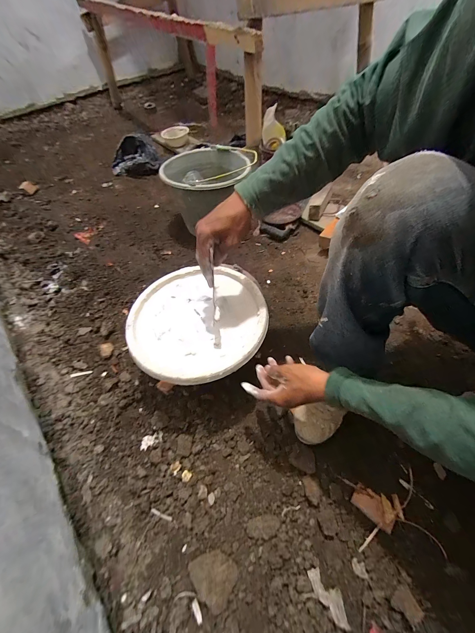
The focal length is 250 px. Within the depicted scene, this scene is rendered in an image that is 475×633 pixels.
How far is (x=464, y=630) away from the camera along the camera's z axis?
36.8 centimetres

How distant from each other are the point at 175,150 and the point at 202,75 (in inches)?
51.04

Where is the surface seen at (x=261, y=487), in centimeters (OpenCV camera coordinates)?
(4.8, 34.1, 49.9)

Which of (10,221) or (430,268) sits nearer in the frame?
(430,268)

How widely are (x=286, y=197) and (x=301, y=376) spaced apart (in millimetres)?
291

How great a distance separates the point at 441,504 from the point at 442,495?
0.050ft

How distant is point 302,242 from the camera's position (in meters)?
0.91

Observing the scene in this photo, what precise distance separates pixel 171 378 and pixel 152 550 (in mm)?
315

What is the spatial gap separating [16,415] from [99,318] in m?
0.34

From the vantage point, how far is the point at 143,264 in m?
0.90

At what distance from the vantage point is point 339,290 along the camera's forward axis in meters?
0.31

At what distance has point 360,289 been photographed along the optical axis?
1.029 ft

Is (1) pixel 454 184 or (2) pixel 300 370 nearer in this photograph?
(1) pixel 454 184

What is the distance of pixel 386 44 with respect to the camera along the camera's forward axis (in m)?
1.03

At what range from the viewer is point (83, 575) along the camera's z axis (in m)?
0.37

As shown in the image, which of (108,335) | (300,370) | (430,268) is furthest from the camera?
(108,335)

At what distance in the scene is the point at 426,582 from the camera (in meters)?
0.40

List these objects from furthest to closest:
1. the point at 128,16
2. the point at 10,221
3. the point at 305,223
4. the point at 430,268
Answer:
the point at 128,16
the point at 10,221
the point at 305,223
the point at 430,268

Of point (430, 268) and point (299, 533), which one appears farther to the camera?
point (299, 533)

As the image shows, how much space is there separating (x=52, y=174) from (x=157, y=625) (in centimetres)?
182.9

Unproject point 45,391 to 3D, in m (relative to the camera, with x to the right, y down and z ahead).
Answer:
(-0.470, 0.184, 0.612)

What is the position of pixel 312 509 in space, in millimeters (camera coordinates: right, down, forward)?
(139, 360, 466)

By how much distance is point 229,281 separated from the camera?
1.959ft
